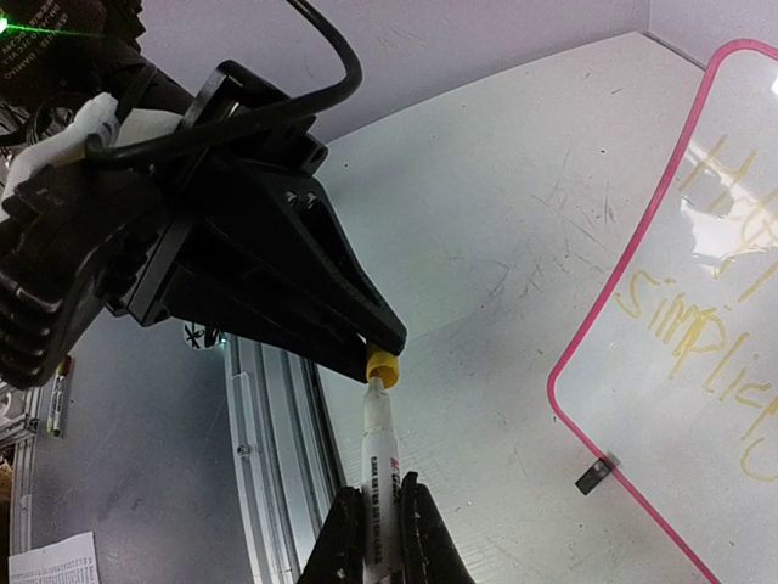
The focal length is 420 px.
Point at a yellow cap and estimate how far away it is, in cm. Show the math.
Position in the image: (382, 364)
Opposite edges: (367, 366), (398, 366)
Apparent span = 398 - 367 = 31 px
Real span ≈ 1.0 cm
Depth = focal length · real span / apparent span = 420 · 1.0 / 31 = 13.5 cm
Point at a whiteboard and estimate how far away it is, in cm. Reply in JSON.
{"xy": [663, 382], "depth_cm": 21.4}
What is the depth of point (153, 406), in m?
0.446
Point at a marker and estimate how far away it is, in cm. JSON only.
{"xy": [57, 426], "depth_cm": 47.2}
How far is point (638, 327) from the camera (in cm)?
22.3
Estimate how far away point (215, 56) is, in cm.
49.4
